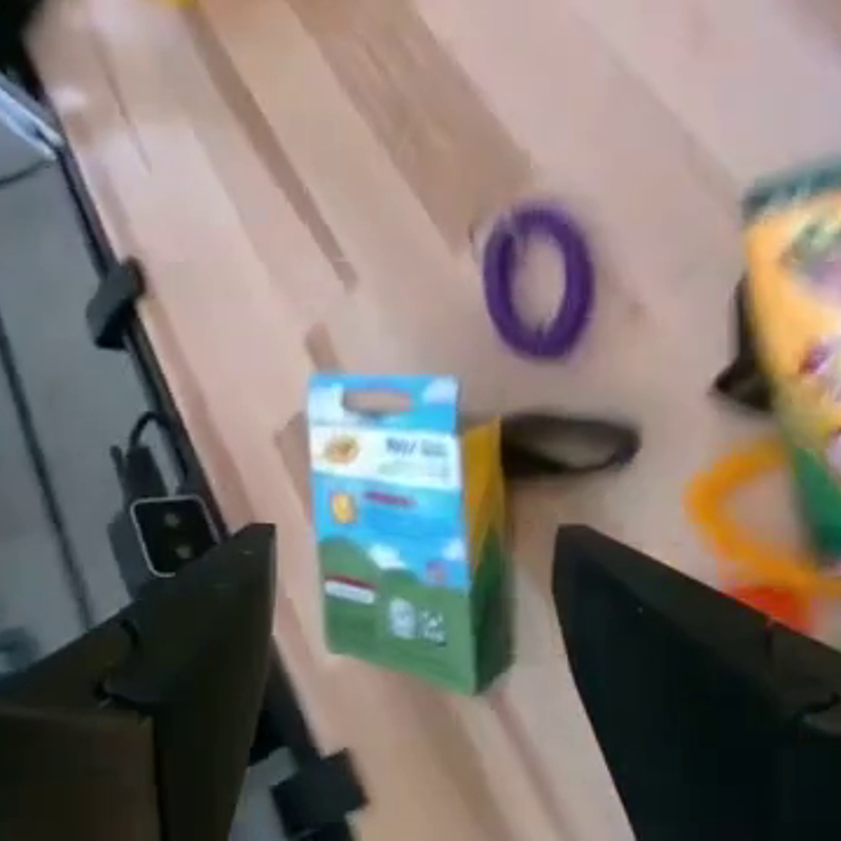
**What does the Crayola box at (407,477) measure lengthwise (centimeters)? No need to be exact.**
11 centimeters

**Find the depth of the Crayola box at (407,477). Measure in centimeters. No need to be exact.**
27 centimeters

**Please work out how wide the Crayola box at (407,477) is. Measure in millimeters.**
71 millimeters

